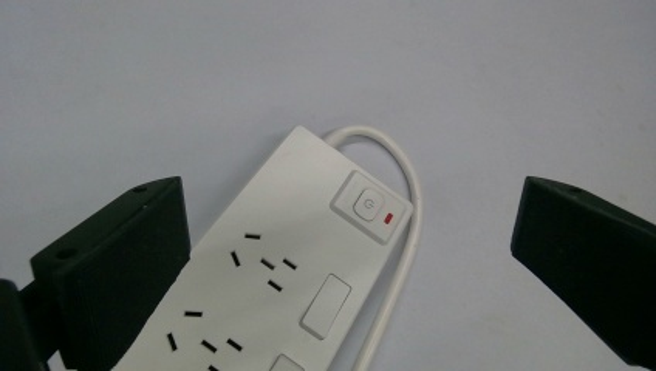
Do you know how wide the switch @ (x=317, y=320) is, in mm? Maybe 13mm.
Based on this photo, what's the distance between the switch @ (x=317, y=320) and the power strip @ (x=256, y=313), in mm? Estimated: 30mm.
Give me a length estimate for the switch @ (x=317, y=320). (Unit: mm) Roughly 29mm at its longest.
